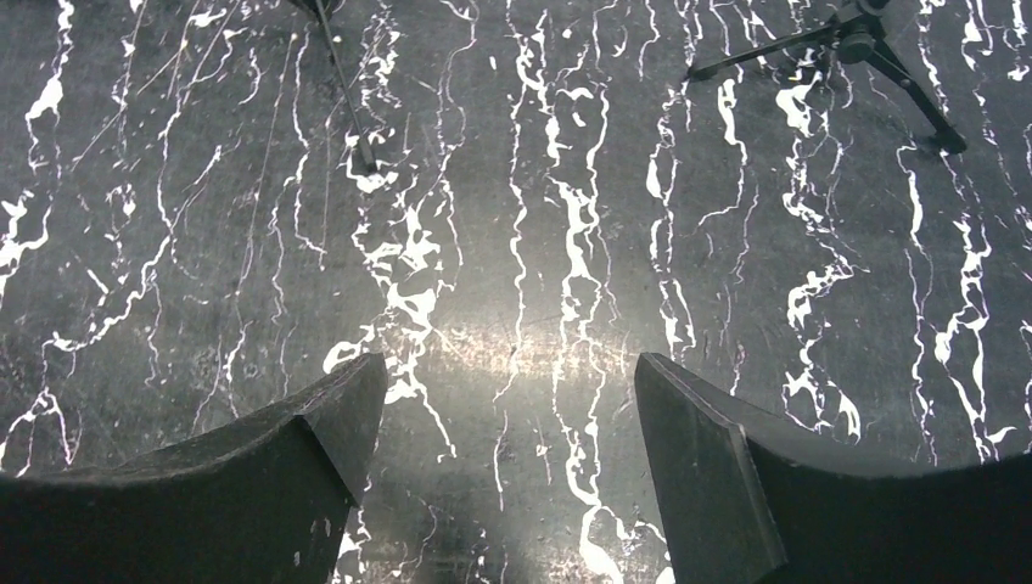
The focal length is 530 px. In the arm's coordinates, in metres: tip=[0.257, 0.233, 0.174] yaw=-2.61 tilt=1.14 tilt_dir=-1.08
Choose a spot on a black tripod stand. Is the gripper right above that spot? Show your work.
Black tripod stand: at (851, 33)
Where the gripper would land: (470, 399)
Offset right in the image: about 0.260 m
Offset up in the image: about 0.249 m
Image right, in the arm's axes = (cos(yaw), sin(yaw)) = (cos(-2.61), sin(-2.61)) = (-0.862, -0.507)
Image up, in the arm's axes = (-sin(yaw), cos(yaw)) = (0.507, -0.862)
Move = offset right * image right + offset up * image up = 0.260 * (-0.862, -0.507) + 0.249 * (0.507, -0.862) = (-0.098, -0.346) m
New position = tip + move = (0.257, 0.233) + (-0.098, -0.346) = (0.159, -0.113) m
Length of the move = sqrt((-0.098)^2 + (-0.346)^2) = 0.360 m
Lined up (within 0.02 m)? 0.360 >= 0.02, so no
